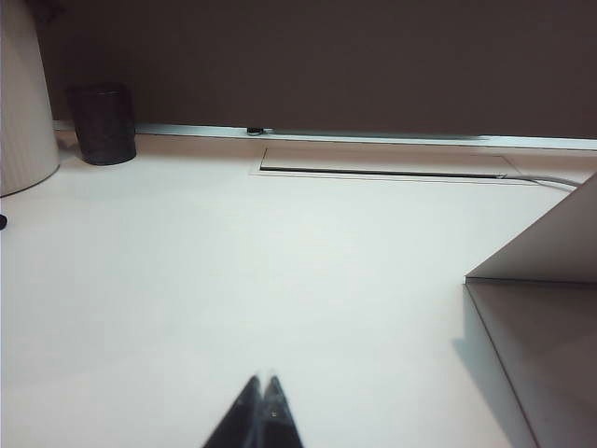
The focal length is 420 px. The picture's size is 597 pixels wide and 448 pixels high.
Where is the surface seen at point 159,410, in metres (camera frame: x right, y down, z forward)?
(-0.089, 0.113, 0.261)

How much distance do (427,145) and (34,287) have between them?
554mm

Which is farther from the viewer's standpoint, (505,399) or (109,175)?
(109,175)

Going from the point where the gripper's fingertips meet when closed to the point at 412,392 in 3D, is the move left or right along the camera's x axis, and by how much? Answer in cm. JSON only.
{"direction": "right", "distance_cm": 8.9}

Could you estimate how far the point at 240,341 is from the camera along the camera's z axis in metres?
0.309

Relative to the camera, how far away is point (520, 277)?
364 mm

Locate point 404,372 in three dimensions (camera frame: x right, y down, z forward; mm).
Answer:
(68, 100, 288)

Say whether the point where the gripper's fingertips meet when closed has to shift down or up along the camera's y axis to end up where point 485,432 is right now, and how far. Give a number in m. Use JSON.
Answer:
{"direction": "down", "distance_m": 0.038}

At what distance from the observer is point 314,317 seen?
1.091ft

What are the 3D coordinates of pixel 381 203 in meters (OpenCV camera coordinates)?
(0.091, -0.026, 0.500)

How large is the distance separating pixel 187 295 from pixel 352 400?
16.2 cm

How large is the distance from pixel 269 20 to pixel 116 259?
15.44 inches

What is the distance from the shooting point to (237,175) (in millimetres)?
565

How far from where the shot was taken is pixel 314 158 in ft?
2.028

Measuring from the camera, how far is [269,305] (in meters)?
0.343

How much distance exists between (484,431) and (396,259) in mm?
176

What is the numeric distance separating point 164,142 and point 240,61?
172 millimetres

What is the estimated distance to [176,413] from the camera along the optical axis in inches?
10.22

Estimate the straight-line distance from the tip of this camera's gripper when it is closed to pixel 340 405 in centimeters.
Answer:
6.9

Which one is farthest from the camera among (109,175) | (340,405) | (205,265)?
(109,175)

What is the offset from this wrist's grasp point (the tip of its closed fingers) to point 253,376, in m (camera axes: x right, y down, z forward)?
(-0.016, 0.016, 0.065)

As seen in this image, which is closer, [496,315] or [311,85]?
[496,315]

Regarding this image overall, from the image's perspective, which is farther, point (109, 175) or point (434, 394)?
point (109, 175)

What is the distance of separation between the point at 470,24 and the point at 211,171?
401mm

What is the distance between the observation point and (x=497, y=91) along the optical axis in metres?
0.619

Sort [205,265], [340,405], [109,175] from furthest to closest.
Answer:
1. [109,175]
2. [205,265]
3. [340,405]

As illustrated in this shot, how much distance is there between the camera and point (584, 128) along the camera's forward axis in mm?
644
